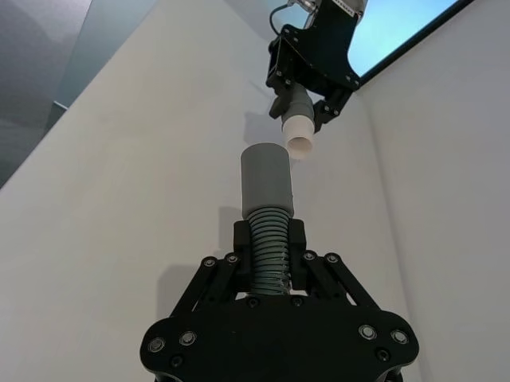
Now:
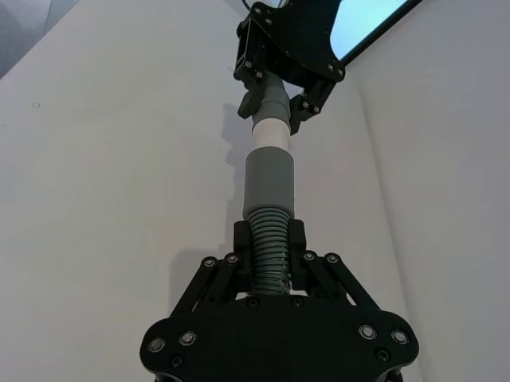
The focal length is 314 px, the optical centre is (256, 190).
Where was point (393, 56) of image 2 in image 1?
[401, 80]
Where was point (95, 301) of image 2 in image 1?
[152, 279]
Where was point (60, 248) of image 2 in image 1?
[124, 234]
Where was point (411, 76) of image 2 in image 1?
[418, 99]
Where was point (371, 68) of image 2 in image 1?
[381, 90]
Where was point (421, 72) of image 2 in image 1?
[428, 96]
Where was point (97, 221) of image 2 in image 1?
[152, 213]
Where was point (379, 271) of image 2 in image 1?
[386, 279]
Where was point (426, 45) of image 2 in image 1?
[433, 72]
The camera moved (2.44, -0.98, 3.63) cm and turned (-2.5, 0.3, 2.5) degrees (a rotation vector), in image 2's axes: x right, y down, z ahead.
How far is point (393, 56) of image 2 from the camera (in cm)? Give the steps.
In image 1: (401, 80)
Lens distortion: small
With the camera's turn undone = (401, 80) rotated by (2.5, -0.3, -2.5) degrees = (396, 58)
Disparity in x = 396 − 393 = 3 px, too small to triangulate
Depth ≈ 70.6 cm
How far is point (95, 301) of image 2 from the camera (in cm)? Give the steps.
In image 1: (152, 279)
Lens distortion: small
With the camera's turn undone = (152, 279) rotated by (2.5, -0.3, -2.5) degrees = (155, 269)
Disparity in x = 155 − 95 = 60 px
Pixels from centre = 155 − 256 = -101 px
Depth = (focal length × move right − pixels from centre × move ahead) / disparity = (314 × 2.44 − (-101) × 3.63) / 60 = (766.16 − (-366.63)) / 60 = 1132.79 / 60 = 18.9 cm
